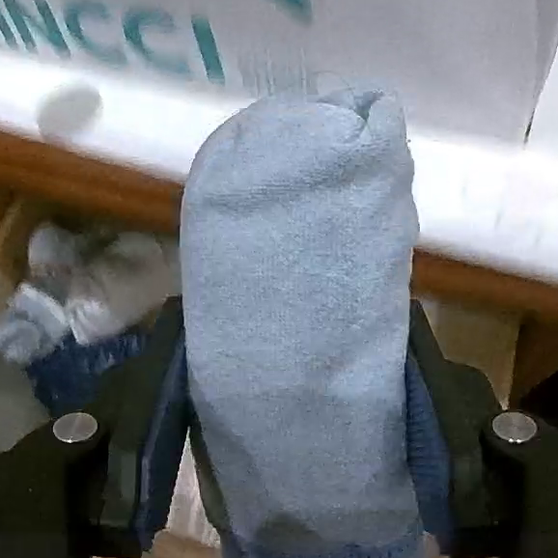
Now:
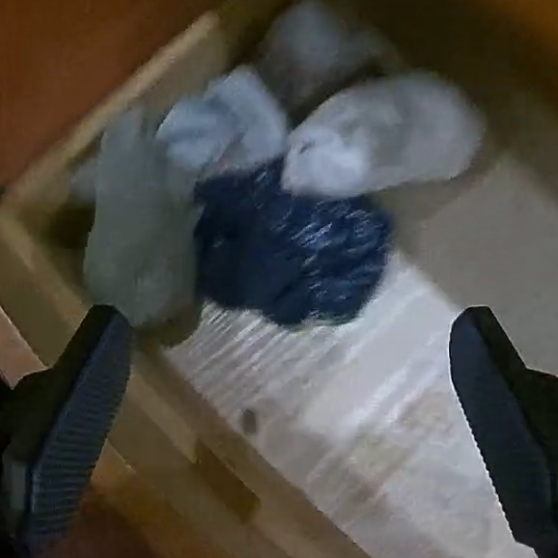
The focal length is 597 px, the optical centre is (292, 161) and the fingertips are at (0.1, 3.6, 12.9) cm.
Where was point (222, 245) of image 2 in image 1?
[59, 396]
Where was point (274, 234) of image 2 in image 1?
[84, 375]
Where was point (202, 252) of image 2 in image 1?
[48, 405]
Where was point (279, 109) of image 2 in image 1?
[54, 299]
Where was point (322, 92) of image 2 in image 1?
[77, 277]
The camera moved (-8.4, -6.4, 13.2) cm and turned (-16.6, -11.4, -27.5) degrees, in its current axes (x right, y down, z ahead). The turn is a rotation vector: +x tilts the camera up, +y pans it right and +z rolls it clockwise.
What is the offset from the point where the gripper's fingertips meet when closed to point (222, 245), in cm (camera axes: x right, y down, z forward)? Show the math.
In image 1: (59, 396)
Lens distortion: too large to triangulate
Depth ≈ 28.9 cm
Right of the camera = (x - centre x) × depth / focal length = (222 - 292) × 28.9 / 597 = -3.4 cm
Down from the camera = (y - centre y) × depth / focal length = (245 - 161) × 28.9 / 597 = 4.1 cm
From the fingertips = (right, down, depth) - fingertips = (-3.4, 4.1, 28.9) - (0.1, 3.6, 12.9) = (-3.5, 0.5, 16.0) cm
Would the fingertips close on that exact spot? no
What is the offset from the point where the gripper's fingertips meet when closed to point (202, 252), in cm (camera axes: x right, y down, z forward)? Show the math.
In image 1: (48, 405)
Lens distortion: too large to triangulate
Depth ≈ 29.2 cm
Right of the camera = (x - centre x) × depth / focal length = (202 - 292) × 29.2 / 597 = -4.4 cm
Down from the camera = (y - centre y) × depth / focal length = (252 - 161) × 29.2 / 597 = 4.5 cm
From the fingertips = (right, down, depth) - fingertips = (-4.4, 4.5, 29.2) - (0.1, 3.6, 12.9) = (-4.5, 0.9, 16.3) cm
Would the fingertips close on that exact spot? no
